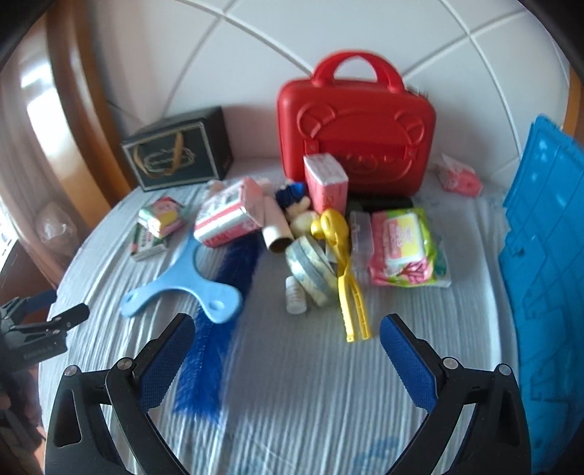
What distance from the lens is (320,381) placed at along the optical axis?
0.800 feet

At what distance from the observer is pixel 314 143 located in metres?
0.356

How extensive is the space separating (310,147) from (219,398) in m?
0.409

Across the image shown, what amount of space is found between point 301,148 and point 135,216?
1.508 feet

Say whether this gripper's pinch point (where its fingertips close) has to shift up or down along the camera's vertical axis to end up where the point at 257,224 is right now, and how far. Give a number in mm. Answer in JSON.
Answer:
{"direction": "up", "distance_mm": 74}

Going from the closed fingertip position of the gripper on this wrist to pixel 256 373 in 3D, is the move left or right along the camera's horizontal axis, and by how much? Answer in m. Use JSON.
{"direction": "left", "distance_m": 0.043}

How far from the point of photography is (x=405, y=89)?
293 mm

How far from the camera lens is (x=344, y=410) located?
0.215 meters

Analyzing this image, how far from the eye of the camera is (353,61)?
0.368 metres

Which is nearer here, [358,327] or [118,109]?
[358,327]

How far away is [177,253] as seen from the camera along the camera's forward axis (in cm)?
39.5

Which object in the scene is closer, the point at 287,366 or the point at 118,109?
the point at 287,366

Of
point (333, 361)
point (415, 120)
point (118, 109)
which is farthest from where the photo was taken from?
point (118, 109)

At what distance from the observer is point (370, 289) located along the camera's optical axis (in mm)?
321

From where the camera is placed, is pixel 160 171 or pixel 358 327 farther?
pixel 160 171

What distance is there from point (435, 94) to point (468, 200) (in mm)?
281

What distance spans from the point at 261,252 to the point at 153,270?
214 millimetres

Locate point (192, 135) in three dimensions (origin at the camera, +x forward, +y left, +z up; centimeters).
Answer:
(43.9, 22.2, 26.2)

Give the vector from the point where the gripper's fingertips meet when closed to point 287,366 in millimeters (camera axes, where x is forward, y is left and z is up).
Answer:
(131, 3, -114)

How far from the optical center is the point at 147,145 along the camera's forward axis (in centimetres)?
44.5

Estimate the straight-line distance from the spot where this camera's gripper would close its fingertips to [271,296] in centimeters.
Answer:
20.4

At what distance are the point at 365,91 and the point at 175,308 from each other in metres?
0.467

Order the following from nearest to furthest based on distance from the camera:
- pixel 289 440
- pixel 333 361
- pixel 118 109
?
pixel 289 440, pixel 333 361, pixel 118 109

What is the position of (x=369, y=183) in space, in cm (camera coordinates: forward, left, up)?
(40.7, -15.7, 12.6)

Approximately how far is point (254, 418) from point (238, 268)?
0.227m

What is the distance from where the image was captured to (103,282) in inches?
14.35

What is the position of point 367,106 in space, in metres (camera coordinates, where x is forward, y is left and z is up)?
(0.297, -0.128, 0.231)
